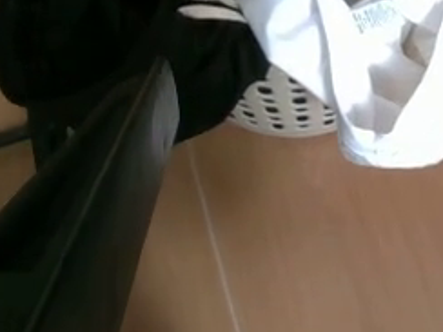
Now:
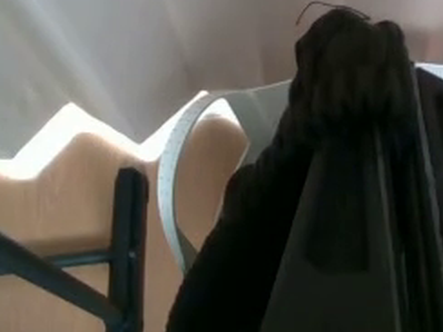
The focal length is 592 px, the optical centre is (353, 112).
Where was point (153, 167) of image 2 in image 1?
out of view
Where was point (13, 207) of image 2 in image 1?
out of view
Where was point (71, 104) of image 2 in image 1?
out of view
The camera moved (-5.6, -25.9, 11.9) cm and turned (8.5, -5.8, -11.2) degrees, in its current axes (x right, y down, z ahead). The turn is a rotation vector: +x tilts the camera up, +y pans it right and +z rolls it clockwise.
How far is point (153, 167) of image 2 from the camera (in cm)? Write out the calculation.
In image 1: out of view, so can't triangulate
Depth by eye ~ 84.3 cm
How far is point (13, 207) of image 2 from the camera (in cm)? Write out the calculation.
In image 1: out of view, so can't triangulate
Depth by eye ~ 81.1 cm
